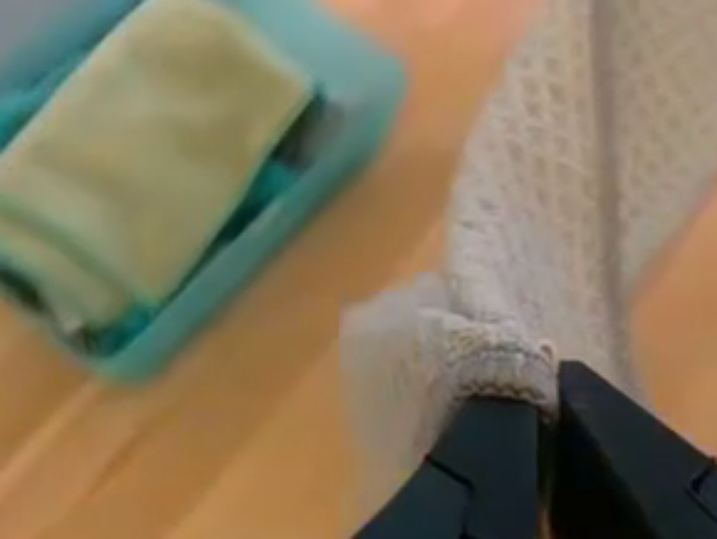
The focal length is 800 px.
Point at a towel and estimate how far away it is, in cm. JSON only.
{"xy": [107, 196], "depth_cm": 41.3}
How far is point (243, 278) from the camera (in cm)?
47.7
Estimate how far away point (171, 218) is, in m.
0.431
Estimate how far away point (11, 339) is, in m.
0.450
